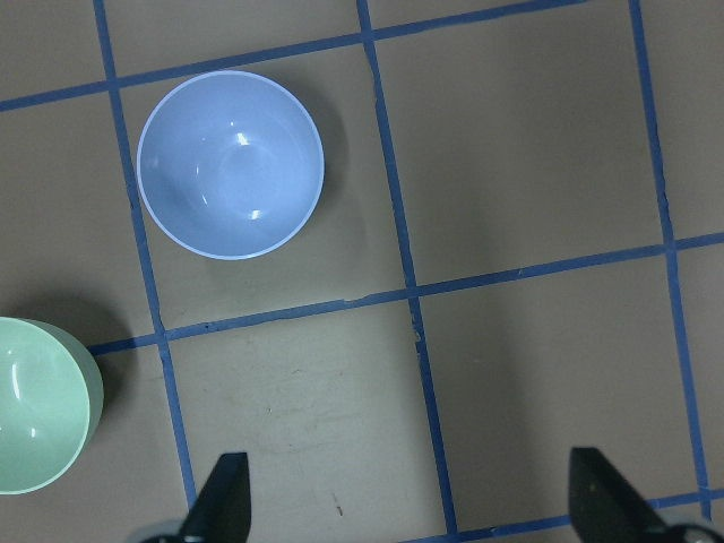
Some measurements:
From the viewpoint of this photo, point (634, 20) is 477 mm away.
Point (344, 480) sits 502 mm from the camera.
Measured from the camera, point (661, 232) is 484 mm away.
